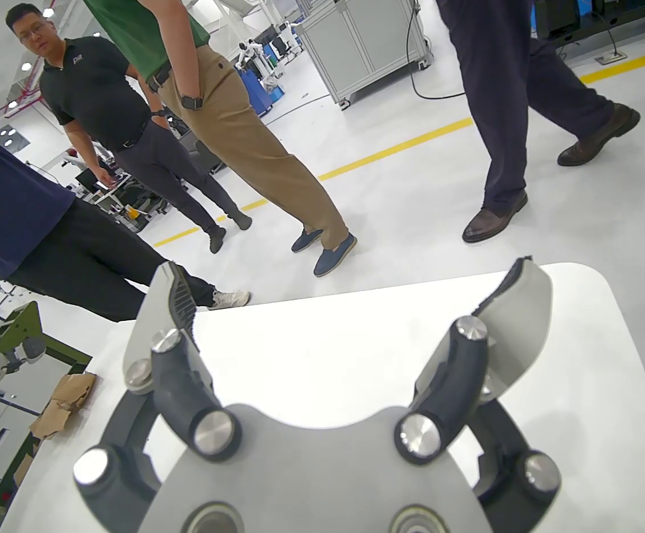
Who's farther from the camera here, the surface at column 590, row 0 or the surface at column 440, row 302?
Answer: surface at column 590, row 0
Distance from the surface at column 144, row 133 to the surface at column 272, row 227? (in m) Just the number.
Answer: 0.91
does the surface at column 296, row 185 sit further than 0.62 m away from the lens
(yes/no)
Answer: yes
From this vantage point, how far off is the surface at column 144, row 133? (in m) Just the number.
Answer: 1.43
In this picture, how far from the camera is the surface at column 42, row 124? (in m) Just the number.
Answer: 3.75
